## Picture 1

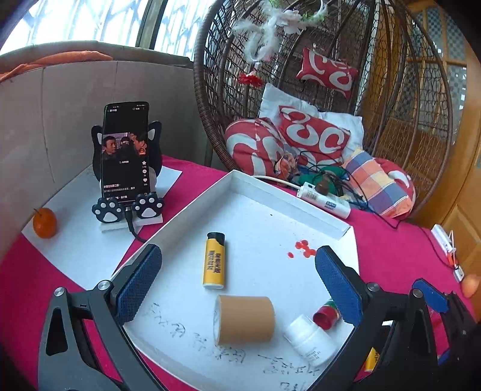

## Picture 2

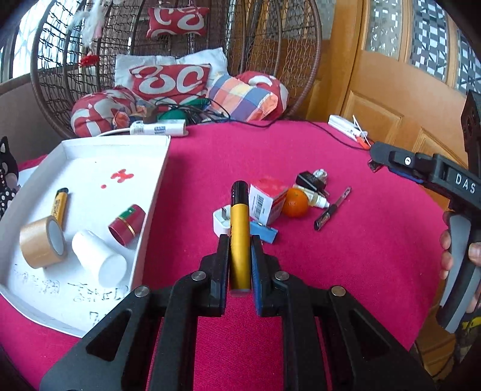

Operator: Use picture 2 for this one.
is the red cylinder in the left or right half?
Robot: Left
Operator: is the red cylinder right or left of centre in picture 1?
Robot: Right
